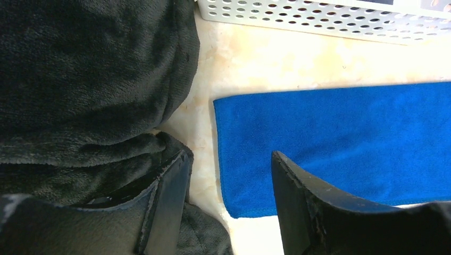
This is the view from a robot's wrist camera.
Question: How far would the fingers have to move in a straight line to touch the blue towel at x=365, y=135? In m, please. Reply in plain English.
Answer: Straight-line range from the fingertips to the blue towel: 0.211 m.

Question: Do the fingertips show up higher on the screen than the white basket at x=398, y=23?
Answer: No.

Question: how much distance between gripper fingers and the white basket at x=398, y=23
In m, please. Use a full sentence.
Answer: Measured at the fingertips, my distance to the white basket is 0.225 m.

